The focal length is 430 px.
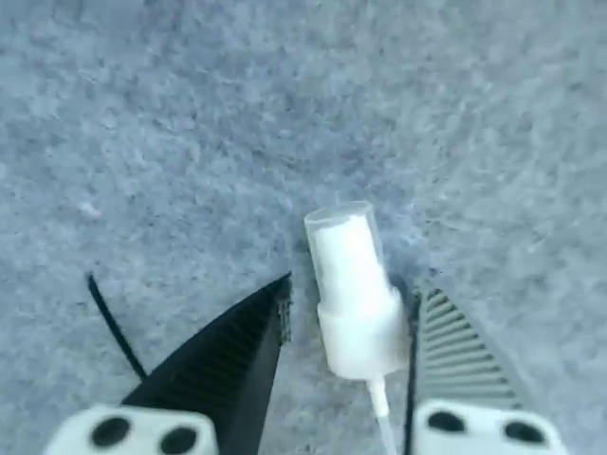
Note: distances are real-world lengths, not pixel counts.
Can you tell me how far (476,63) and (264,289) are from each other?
0.254ft

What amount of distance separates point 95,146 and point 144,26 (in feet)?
0.11

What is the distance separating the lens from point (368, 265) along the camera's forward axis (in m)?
0.11

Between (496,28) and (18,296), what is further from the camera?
(18,296)

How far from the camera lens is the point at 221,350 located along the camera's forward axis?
0.325 ft

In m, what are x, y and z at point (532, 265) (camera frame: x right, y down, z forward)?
(0.062, 0.011, 0.116)

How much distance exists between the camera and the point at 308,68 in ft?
0.34

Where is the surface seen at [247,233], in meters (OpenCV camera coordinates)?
(-0.015, 0.002, 0.117)

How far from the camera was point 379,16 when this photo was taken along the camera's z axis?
0.327ft

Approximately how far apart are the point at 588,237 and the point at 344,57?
0.259 feet

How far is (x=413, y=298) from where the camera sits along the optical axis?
0.12 m

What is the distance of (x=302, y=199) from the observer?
113mm

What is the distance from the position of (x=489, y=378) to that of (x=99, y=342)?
0.11 metres

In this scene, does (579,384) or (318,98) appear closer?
(318,98)

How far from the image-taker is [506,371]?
0.290 feet

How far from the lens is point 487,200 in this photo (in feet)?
0.36

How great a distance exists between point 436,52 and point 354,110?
2.3 centimetres

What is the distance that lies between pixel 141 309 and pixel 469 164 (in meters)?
0.10

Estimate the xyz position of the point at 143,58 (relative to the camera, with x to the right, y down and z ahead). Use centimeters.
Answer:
(-3.9, -4.1, 10.4)

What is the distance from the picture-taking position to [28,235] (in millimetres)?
120
